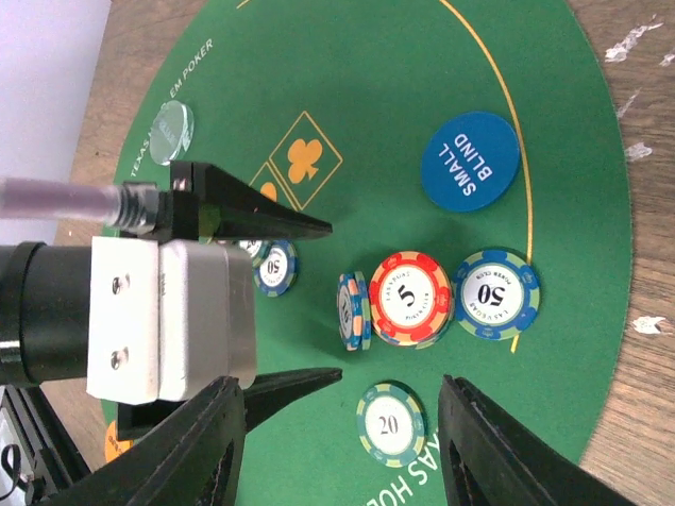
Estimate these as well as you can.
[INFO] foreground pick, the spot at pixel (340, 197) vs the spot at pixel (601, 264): The spot at pixel (601, 264).
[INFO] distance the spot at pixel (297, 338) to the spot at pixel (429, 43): 7.4 inches.
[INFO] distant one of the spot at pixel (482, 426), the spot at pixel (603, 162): The spot at pixel (603, 162).
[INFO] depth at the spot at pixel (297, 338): 10.2 inches.
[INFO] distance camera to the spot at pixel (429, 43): 8.9 inches.
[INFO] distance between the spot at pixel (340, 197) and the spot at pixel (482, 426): 7.6 inches.
